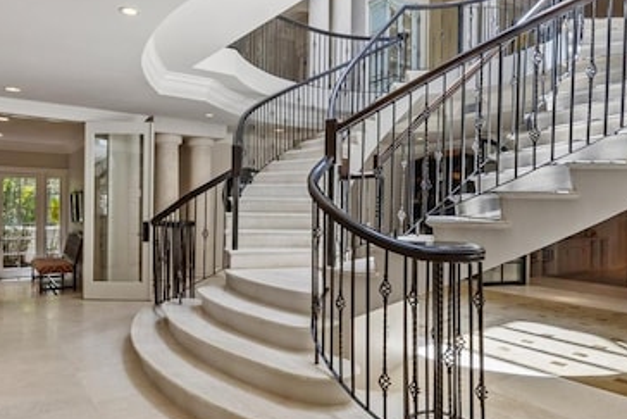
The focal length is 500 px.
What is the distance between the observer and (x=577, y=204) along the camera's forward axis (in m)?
3.12

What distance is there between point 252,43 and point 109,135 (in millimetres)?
2562

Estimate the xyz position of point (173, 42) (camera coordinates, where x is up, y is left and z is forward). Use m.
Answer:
(1.39, 1.18, 4.02)

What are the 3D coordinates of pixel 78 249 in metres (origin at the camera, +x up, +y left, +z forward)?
(-0.61, 3.63, 7.29)

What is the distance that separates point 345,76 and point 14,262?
7.54 meters

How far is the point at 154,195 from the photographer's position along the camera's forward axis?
22.2 ft

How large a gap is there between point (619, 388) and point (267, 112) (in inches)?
178

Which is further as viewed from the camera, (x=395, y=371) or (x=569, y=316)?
(x=569, y=316)

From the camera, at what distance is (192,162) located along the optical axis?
7501 millimetres

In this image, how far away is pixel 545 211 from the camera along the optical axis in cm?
313

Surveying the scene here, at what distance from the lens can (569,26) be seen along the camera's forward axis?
18.8ft

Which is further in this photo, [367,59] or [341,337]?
[367,59]

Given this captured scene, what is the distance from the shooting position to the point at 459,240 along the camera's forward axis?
127 inches

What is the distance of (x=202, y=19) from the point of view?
3411mm

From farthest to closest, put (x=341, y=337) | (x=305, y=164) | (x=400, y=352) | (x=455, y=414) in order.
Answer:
(x=305, y=164) → (x=400, y=352) → (x=341, y=337) → (x=455, y=414)

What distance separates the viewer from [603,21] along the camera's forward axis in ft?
20.3

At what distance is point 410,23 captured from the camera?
27.7 feet

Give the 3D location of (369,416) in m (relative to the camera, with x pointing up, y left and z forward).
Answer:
(-1.08, -0.28, 2.66)

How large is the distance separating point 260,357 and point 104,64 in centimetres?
288

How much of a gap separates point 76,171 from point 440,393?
8.69 m

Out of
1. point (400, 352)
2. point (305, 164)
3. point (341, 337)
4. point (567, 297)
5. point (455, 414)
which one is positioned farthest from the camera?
point (567, 297)

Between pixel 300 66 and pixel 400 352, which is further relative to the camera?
pixel 300 66

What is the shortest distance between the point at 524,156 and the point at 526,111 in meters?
1.48
